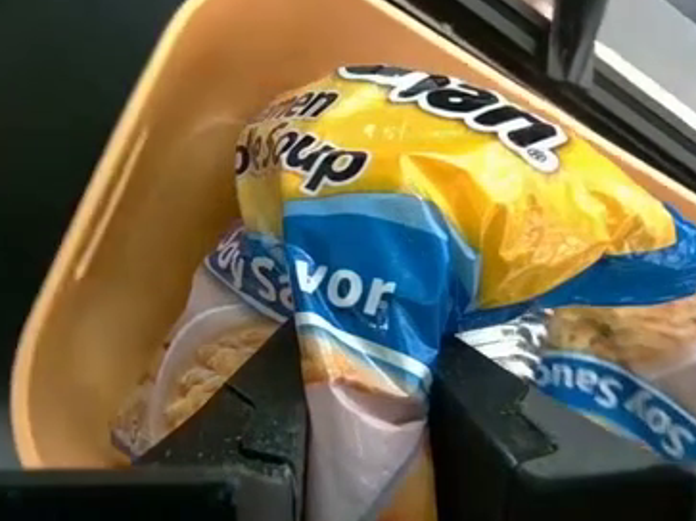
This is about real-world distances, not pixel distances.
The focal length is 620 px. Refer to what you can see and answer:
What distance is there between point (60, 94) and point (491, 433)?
0.638ft

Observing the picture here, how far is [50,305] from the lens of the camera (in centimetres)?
13.2

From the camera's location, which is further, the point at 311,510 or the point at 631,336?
the point at 631,336

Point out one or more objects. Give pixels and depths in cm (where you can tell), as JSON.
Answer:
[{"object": "yellow bin", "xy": [116, 249]}, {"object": "blue-and-yellow packet", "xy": [470, 209], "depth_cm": 8.4}]

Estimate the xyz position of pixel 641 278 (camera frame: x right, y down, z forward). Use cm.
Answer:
(4.6, 0.3, 10.2)

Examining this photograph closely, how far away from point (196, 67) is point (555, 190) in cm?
11.1

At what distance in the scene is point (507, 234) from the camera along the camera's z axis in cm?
8.4

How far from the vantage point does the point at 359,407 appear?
0.076 meters

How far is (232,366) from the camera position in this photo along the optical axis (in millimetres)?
114

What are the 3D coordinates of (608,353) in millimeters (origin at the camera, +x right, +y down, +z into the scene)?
(79, 28, 197)

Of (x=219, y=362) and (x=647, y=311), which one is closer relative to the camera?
(x=219, y=362)

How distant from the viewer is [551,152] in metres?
0.094

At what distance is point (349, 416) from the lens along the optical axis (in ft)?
0.243

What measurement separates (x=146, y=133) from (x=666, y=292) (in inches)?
4.71

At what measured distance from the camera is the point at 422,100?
0.326ft

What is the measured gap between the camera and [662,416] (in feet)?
0.603

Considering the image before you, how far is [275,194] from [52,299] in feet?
0.219

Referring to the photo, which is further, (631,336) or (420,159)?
(631,336)
